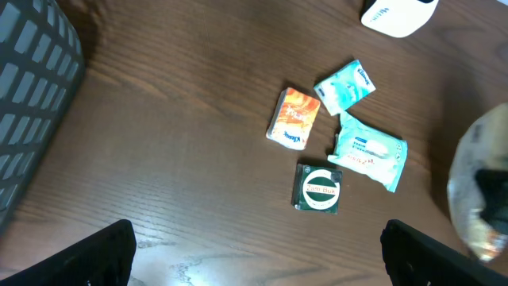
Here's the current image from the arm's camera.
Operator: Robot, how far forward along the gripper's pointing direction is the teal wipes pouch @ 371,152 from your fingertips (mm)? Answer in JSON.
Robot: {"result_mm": 257}
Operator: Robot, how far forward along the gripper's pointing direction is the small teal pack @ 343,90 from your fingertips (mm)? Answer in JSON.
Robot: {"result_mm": 293}
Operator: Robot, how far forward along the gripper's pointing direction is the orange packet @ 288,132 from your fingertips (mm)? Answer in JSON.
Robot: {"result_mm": 249}
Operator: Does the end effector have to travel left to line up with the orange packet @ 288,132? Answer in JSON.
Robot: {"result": false}
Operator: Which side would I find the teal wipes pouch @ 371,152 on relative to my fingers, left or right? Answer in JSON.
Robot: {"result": "right"}
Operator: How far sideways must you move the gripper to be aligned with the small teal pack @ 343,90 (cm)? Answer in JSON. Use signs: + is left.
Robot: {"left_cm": -12.4}
